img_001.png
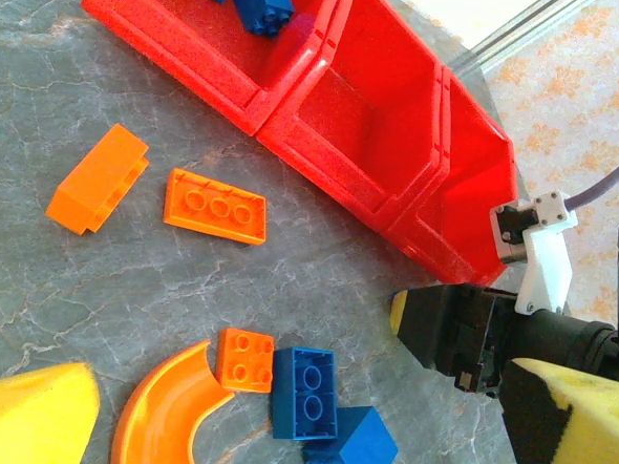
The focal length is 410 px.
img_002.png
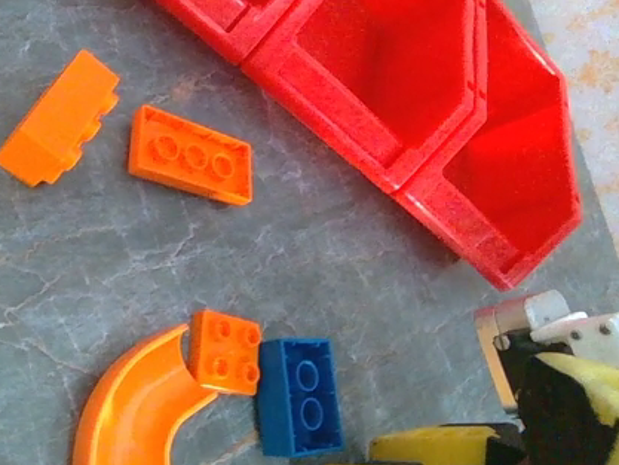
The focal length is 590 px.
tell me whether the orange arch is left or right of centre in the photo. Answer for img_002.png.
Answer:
left
